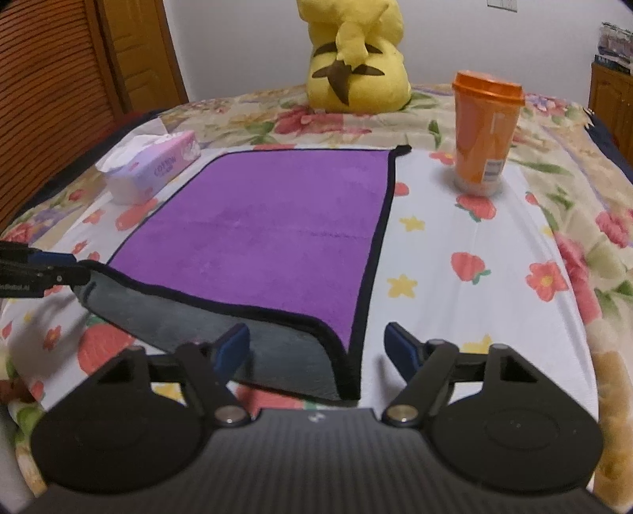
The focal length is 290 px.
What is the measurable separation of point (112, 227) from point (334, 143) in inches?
15.05

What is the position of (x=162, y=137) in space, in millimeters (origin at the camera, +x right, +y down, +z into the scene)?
(-267, -209, 421)

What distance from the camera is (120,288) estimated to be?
228 millimetres

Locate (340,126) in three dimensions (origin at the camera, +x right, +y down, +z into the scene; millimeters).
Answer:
(45, -265, 539)

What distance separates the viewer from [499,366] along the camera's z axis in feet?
0.229

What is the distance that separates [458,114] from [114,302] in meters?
0.387

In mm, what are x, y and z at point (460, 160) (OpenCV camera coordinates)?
(160, -111, 288)

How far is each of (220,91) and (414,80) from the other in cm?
120.3

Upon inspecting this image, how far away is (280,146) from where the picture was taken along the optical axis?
17.42 inches

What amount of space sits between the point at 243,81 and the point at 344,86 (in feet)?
4.483

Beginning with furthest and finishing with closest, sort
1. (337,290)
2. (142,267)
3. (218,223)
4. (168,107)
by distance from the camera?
1. (168,107)
2. (218,223)
3. (142,267)
4. (337,290)

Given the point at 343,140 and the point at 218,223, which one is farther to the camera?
the point at 343,140

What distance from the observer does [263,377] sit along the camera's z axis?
0.537 ft

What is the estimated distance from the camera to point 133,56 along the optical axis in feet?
3.701

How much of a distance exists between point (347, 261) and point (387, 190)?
0.116m

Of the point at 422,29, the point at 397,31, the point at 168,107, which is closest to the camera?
the point at 397,31

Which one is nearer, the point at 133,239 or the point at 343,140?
the point at 133,239

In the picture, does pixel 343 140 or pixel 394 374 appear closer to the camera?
pixel 394 374

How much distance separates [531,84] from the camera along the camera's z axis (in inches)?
40.97

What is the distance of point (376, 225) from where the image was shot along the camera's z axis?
0.876 ft

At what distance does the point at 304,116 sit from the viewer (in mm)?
576

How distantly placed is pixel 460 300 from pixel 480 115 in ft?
0.595

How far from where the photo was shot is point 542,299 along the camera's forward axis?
184 mm
